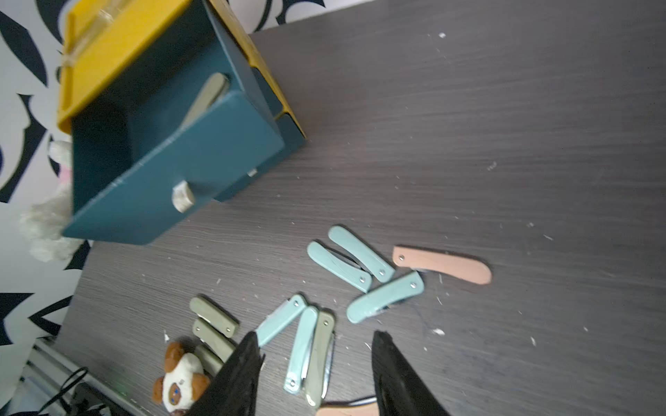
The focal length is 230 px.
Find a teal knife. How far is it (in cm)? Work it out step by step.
Position in the image: (408, 286)
Edges: (347, 315), (422, 279)
Apparent span = sqrt((422 - 347)^2 + (315 - 279)^2) = 83 px
True span: about 9.9 cm
Depth = focal length * true span / apparent span = 230 * 9.9 / 83 = 27.4 cm
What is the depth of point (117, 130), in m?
0.273
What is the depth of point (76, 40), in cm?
26.9
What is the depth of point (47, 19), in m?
0.496
